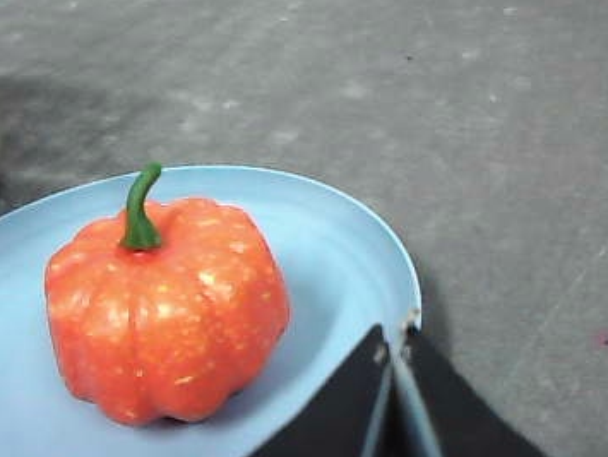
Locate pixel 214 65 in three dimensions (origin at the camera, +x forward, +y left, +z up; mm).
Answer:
(520, 59, 108)

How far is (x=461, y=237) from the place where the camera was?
0.343 metres

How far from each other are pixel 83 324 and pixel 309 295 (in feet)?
0.323

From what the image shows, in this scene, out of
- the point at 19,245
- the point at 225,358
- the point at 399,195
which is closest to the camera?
the point at 225,358

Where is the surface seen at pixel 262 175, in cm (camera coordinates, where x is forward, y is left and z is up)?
(35.7, 1.9, 2.4)

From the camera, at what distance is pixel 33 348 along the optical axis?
314 mm

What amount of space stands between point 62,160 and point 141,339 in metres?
0.218

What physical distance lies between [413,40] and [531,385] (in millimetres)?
316

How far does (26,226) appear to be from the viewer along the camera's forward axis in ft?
1.149

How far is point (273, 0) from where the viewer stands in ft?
1.998

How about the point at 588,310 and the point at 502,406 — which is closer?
the point at 502,406

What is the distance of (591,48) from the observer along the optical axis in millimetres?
484

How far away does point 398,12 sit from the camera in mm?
569

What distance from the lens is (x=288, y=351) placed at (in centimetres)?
29.6

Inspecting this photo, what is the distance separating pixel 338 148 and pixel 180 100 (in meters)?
0.119

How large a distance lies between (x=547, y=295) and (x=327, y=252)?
9.4 cm

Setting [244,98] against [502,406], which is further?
[244,98]

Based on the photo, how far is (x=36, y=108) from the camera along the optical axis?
19.26 inches

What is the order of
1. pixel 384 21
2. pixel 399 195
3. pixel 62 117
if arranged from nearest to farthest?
pixel 399 195
pixel 62 117
pixel 384 21

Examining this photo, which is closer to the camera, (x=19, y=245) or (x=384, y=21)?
(x=19, y=245)

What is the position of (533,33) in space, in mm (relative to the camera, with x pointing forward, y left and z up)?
(514, -157, 135)

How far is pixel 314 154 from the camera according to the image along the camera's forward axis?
0.414m

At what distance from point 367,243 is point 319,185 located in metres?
0.040
